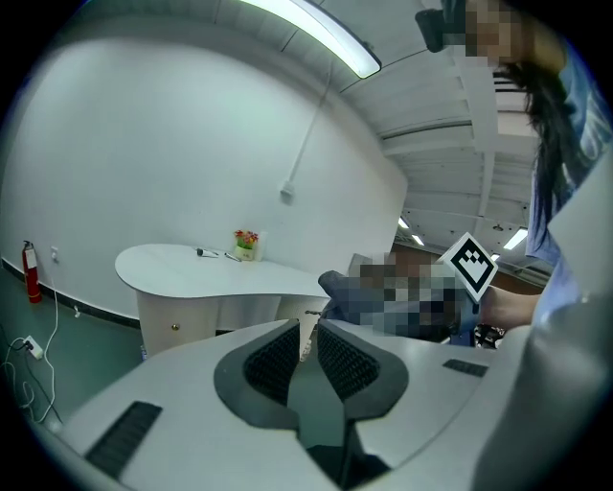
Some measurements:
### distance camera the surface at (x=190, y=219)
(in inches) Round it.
30 inches.

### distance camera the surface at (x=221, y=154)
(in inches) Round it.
30 inches.

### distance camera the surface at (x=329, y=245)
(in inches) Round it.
56 inches.

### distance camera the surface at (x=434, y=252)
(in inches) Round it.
161 inches.

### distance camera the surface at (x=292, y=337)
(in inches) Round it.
4 inches.

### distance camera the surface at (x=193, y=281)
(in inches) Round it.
17 inches.

